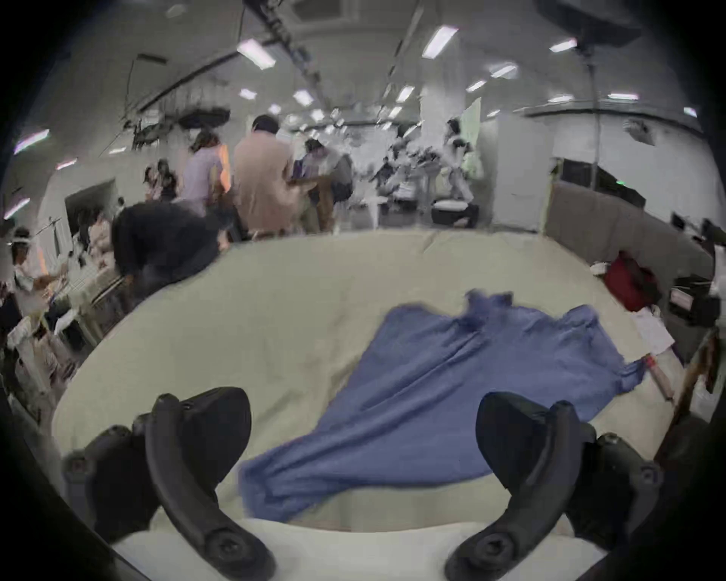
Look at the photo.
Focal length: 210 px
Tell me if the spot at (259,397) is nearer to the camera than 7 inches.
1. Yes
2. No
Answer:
2
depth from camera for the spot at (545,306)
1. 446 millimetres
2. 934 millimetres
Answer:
1
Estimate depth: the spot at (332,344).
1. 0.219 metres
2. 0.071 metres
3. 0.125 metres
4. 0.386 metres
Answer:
4
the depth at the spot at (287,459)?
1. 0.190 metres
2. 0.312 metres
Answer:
1
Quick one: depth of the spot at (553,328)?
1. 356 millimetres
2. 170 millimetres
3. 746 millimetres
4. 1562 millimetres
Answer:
1
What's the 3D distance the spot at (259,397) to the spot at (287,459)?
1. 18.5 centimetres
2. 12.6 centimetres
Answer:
2
